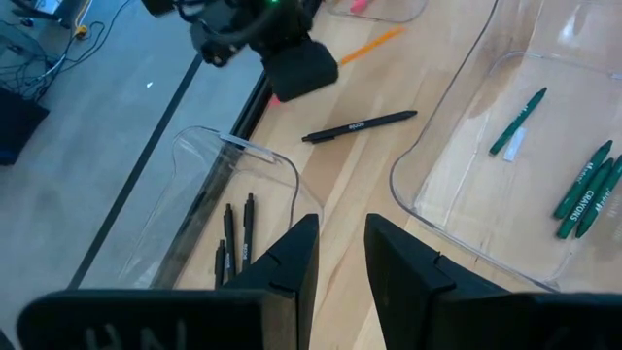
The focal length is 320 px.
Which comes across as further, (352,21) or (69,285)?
(69,285)

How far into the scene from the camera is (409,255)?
0.244 feet

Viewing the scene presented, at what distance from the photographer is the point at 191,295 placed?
0.037m

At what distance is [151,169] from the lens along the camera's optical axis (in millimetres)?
1662

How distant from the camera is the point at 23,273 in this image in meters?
1.742

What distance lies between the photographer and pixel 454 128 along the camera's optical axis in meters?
0.356

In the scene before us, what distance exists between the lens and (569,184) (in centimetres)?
30.0

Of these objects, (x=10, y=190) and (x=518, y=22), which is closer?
(x=518, y=22)

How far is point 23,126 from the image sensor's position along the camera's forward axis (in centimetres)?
212.3

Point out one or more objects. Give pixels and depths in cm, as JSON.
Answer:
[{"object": "grey floor", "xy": [116, 107], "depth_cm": 194.3}]

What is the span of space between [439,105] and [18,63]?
10.250 feet

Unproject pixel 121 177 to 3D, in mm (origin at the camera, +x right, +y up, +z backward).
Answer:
(-1058, 8, -1722)

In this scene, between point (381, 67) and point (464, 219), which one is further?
point (381, 67)

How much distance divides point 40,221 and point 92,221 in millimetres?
442

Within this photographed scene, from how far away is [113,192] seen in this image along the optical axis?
1709 millimetres

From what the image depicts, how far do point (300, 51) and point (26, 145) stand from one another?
2.712 m

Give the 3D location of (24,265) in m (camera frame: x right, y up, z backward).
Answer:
(-1.632, -0.491, -1.759)

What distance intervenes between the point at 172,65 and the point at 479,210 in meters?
2.004
